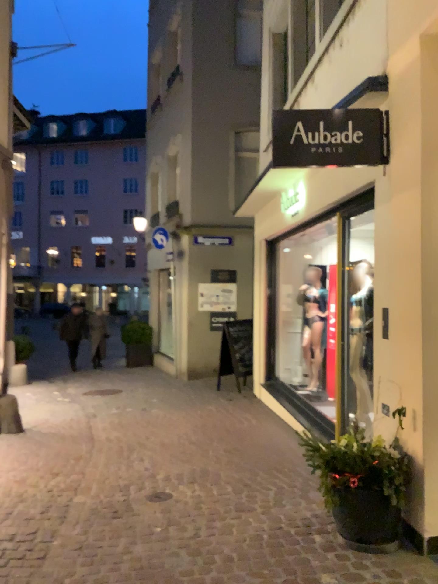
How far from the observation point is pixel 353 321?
173 inches

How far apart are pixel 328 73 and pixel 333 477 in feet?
10.9

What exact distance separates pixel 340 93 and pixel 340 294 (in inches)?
69.9

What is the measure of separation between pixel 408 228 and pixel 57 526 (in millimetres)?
2845

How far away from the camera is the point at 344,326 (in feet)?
14.8

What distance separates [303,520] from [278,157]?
2364 millimetres

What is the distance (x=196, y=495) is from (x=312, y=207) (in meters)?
2.88

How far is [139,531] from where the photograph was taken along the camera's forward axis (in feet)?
9.91

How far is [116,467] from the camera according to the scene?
168 inches

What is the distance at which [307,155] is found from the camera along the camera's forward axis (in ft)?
10.5

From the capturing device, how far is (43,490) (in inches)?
147

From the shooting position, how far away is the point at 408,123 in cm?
278

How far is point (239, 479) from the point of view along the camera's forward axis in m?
3.91

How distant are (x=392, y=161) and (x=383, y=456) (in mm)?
1737

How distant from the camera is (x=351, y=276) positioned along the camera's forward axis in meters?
4.52

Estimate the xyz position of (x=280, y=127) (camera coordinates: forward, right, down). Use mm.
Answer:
(3256, 419, -1057)

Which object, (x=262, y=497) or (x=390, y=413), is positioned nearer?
(x=390, y=413)

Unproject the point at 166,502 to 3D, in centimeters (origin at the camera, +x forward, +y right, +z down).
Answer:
(349, -37, 155)

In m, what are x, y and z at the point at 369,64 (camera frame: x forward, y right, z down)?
(3.34, 1.04, -1.52)
